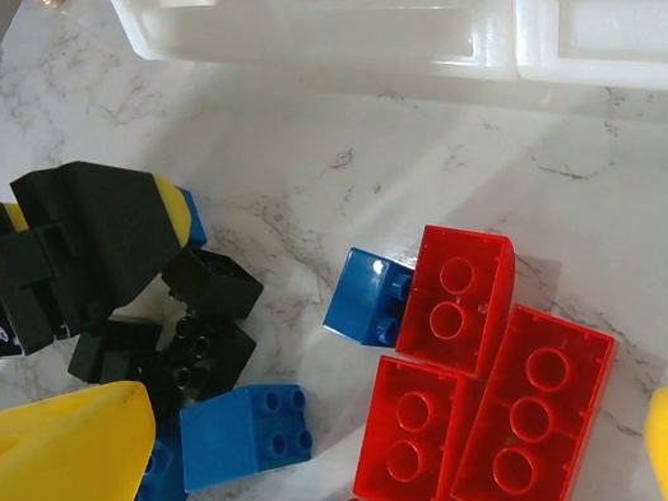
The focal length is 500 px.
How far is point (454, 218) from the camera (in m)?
0.206
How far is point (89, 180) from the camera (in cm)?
19.4
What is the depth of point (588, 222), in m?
0.180
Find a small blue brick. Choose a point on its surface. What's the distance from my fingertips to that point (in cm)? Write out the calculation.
Where the fingertips would meet: at (399, 412), depth ≈ 9.3 cm
Small blue brick: at (369, 295), depth ≈ 17.8 cm
Ahead = object depth − fingertip depth = 17.8 − 9.3 = 8.5 cm
Right of the fingertips ≈ -1.0 cm
Down from the fingertips ≈ -0.9 cm
Distance = √(ahead² + right² + down²) = √(8.5² + (-1.0)² + (-0.9)²) = 8.6 cm
